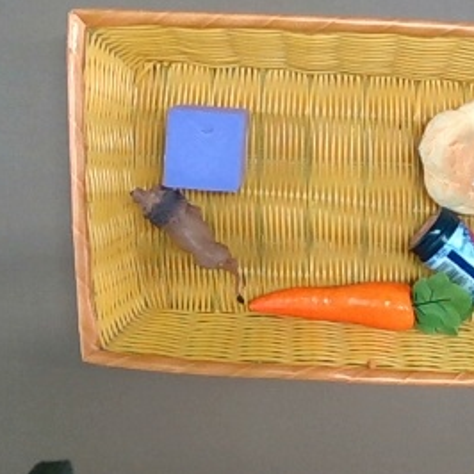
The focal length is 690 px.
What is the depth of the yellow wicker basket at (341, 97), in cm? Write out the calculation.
Actual size ~ 28.4 cm
Opposite edges: (311, 379), (325, 17)
Size in the image = sqrt((325 - 311)**2 + (379 - 17)**2) = 362 px
Distance from the camera = focal length * actual size / size in the image = 690 * 28.4 / 362 = 54.1 cm
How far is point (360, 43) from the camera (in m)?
0.542
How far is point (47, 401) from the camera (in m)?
0.627
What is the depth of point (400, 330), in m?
0.586
